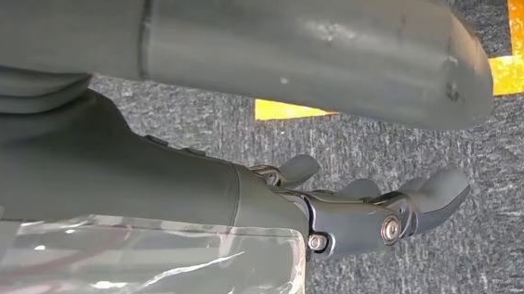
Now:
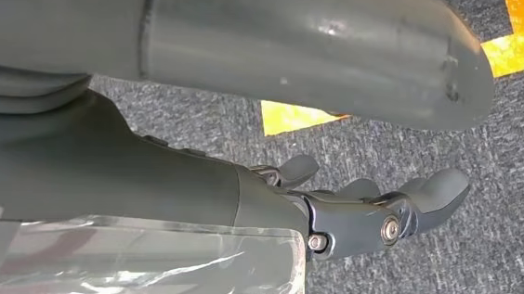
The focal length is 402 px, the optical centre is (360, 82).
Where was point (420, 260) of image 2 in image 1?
[388, 263]
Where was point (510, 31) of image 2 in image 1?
[509, 53]
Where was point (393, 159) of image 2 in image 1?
[376, 161]
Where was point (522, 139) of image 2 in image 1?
[504, 161]
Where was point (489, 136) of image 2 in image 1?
[472, 153]
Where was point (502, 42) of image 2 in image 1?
[499, 61]
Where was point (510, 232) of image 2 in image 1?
[479, 249]
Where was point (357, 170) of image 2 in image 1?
[340, 167]
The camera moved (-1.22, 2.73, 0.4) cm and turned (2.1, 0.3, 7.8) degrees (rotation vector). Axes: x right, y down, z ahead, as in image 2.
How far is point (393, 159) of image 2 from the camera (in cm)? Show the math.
Match in image 1: (376, 161)
Lens distortion: small
With the camera's turn undone = (376, 161) rotated by (-2.1, -0.3, -7.8) degrees = (386, 174)
Disparity in y = 174 - 159 = 15 px
Pixels from centre = 174 - 82 = 92 px
Depth = (focal length * move down - pixels from centre * move ahead) / disparity = (402 * 2.73 - 92 * 0.4) / 15 = (1097.46 - 36.8) / 15 = 1060.66 / 15 = 70.7 cm
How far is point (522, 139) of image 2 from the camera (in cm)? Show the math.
Match in image 1: (504, 161)
Lens distortion: small
With the camera's turn undone = (504, 161) rotated by (-2.1, -0.3, -7.8) degrees = (513, 156)
Disparity in y = 156 - 139 = 17 px
Pixels from centre = 156 - 82 = 74 px
Depth = (focal length * move down - pixels from centre * move ahead) / disparity = (402 * 2.73 - 74 * 0.4) / 17 = (1097.46 - 29.6) / 17 = 1067.86 / 17 = 62.8 cm
